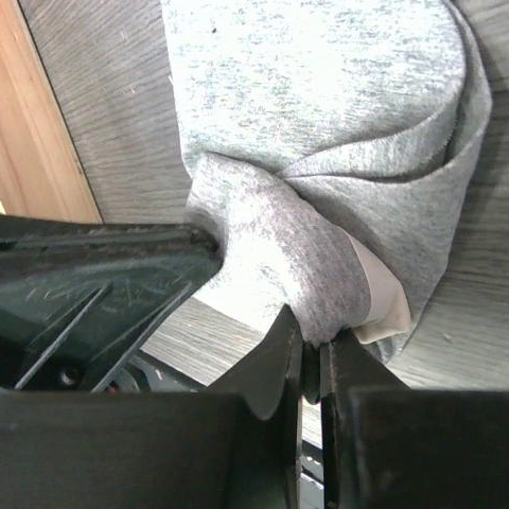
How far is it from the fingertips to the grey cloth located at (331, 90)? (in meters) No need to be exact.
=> 0.07
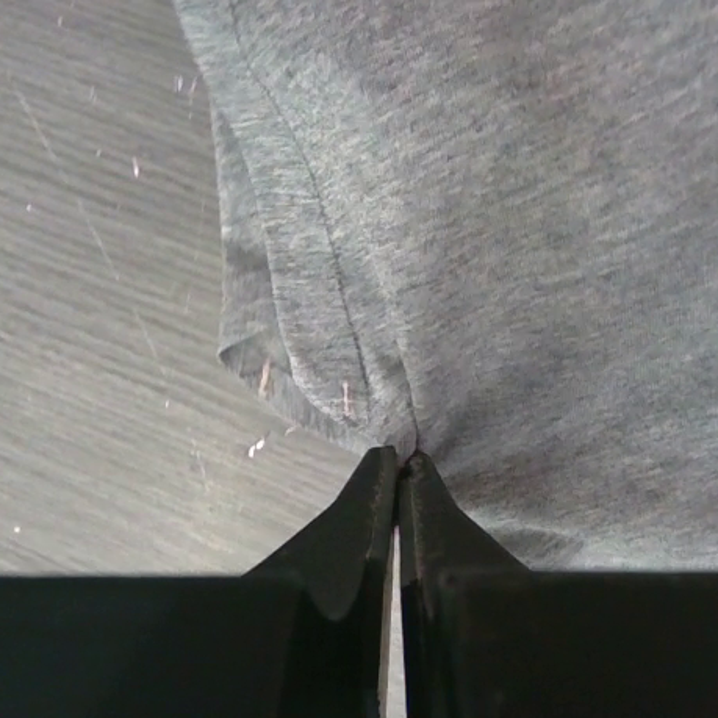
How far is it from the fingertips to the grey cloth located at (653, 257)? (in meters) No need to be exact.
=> 0.07
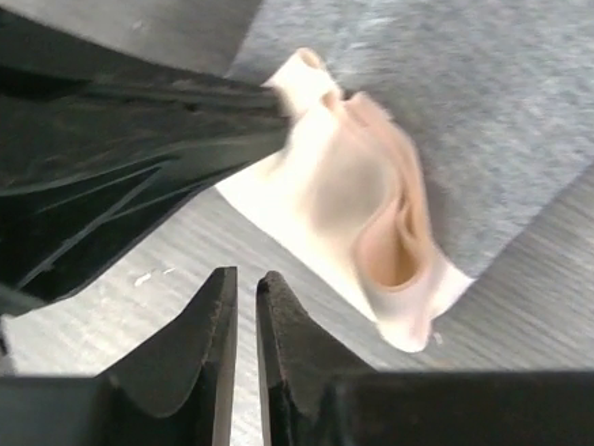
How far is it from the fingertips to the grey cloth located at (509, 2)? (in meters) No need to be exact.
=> 0.09
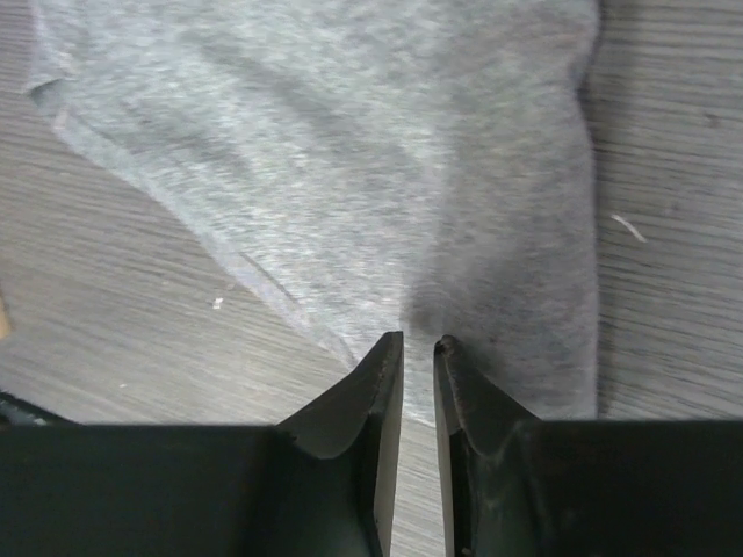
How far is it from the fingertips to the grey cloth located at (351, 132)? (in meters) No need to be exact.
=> 0.06
